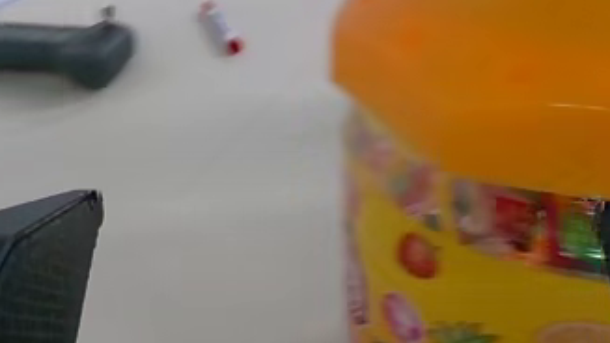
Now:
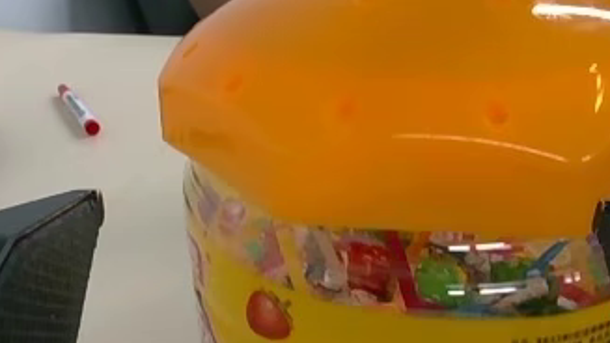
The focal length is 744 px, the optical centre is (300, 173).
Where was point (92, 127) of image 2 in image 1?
[235, 46]
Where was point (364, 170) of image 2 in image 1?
[525, 133]
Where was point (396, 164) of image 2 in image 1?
[557, 130]
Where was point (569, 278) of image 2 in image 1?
out of view
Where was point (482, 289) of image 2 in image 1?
out of view
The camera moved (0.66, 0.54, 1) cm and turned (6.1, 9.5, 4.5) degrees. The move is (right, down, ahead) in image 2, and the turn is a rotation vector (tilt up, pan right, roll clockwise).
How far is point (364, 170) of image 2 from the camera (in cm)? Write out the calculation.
In image 1: (525, 133)
Lens distortion: small
Corrected for the turn = (525, 133) rotated by (-6.1, -9.5, -4.5) degrees = (395, 200)
Disparity in x = 395 - 364 = 31 px
Pixels from centre = 395 - 300 = 95 px
Depth = (focal length * move right - pixels from centre * move ahead) / disparity = (744 * 0.66 - 95 * 1) / 31 = (491.04 - 95) / 31 = 396.04 / 31 = 12.8 cm
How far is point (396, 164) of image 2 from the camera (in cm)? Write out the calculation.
In image 1: (557, 130)
Lens distortion: small
Corrected for the turn = (557, 130) rotated by (-6.1, -9.5, -4.5) degrees = (424, 195)
Disparity in y = 195 - 164 = 31 px
Pixels from centre = 195 - 173 = 22 px
Depth = (focal length * move down - pixels from centre * move ahead) / disparity = (744 * 0.54 - 22 * 1) / 31 = (401.76 - 22) / 31 = 379.76 / 31 = 12.3 cm
